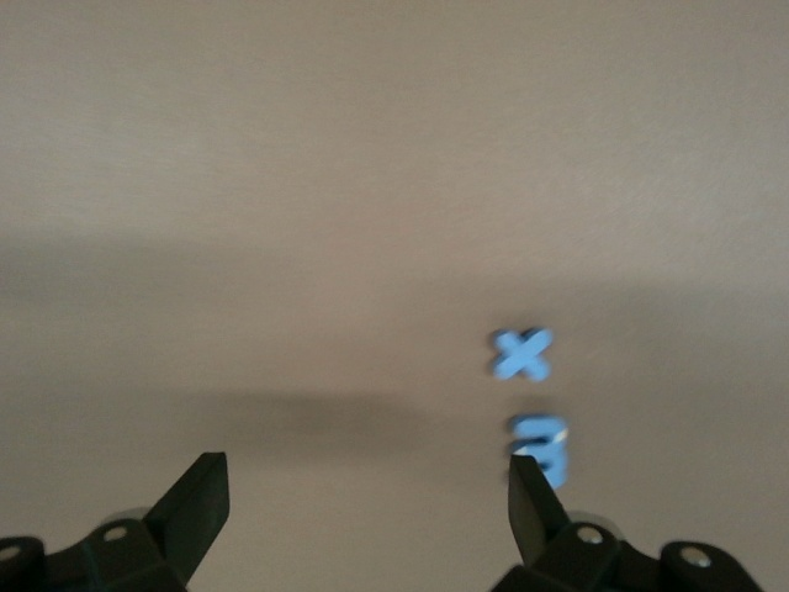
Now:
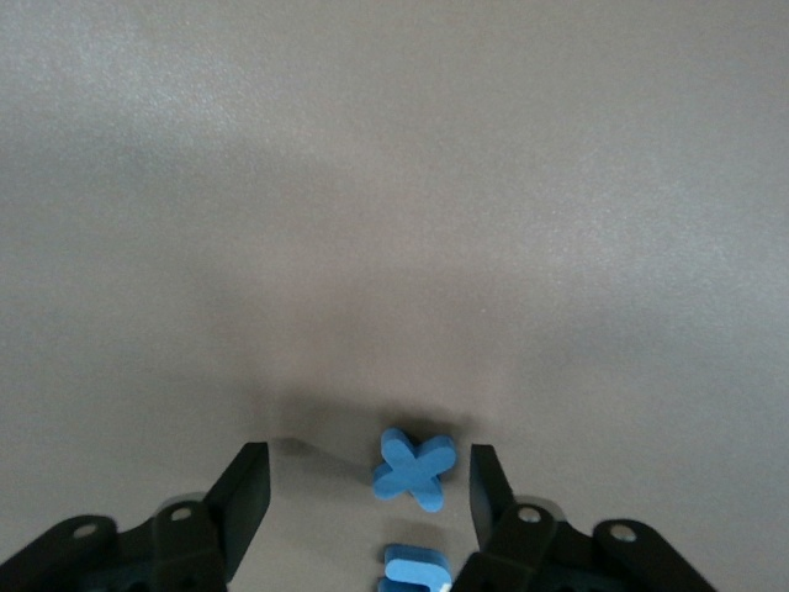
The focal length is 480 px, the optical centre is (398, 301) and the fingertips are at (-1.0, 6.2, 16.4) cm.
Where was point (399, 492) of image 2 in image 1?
[515, 371]
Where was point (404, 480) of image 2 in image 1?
[516, 362]
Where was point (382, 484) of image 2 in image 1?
[503, 367]
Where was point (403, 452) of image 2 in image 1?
[512, 341]
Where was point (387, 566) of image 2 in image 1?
[517, 427]
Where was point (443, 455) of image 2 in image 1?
[543, 336]
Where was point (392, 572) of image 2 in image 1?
[522, 431]
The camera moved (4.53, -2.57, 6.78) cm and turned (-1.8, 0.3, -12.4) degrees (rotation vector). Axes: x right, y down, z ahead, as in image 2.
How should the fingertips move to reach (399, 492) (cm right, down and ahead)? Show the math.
In image 1: (515, 371)
Lens distortion: small
With the camera's turn undone = (515, 371) rotated by (1.8, -0.3, 12.4) degrees = (496, 379)
Parallax in y = 379 - 492 = -113 px
Pixels from centre = 379 - 301 = 78 px
Depth = (focal length * move down - pixels from centre * move ahead) / parallax = (480 * (-2.57) - 78 * 6.78) / (-113) = (-1233.6 - 528.84) / (-113) = -1762.44 / (-113) = 15.6 cm
Right of the camera = (x - centre x) * depth / focal length = (399 - 398) * 15.6 / 480 = 0.0 cm
Down from the camera = (y - centre y) * depth / focal length = (492 - 301) * 15.6 / 480 = 6.2 cm
Offset = (right, down, depth) - fingertips = (0.0, 6.2, 15.6) - (-1.0, 6.2, 16.4) = (1.0, 0.0, -0.8) cm
Would closing now pinch that exact spot? yes
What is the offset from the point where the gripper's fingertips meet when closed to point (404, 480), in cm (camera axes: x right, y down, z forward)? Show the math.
In image 1: (516, 362)
Lens distortion: small
With the camera's turn undone = (516, 362) rotated by (1.8, -0.3, 12.4) degrees = (499, 370)
Parallax in y = 370 - 480 = -110 px
Pixels from centre = 370 - 301 = 69 px
Depth = (focal length * move down - pixels from centre * move ahead) / parallax = (480 * (-2.57) - 69 * 6.78) / (-110) = (-1233.6 - 467.82) / (-110) = -1701.42 / (-110) = 15.5 cm
Right of the camera = (x - centre x) * depth / focal length = (404 - 398) * 15.5 / 480 = 0.2 cm
Down from the camera = (y - centre y) * depth / focal length = (480 - 301) * 15.5 / 480 = 5.8 cm
Offset = (right, down, depth) - fingertips = (0.2, 5.8, 15.5) - (-1.0, 6.2, 16.4) = (1.2, -0.4, -0.9) cm
Would closing now pinch that exact spot? yes
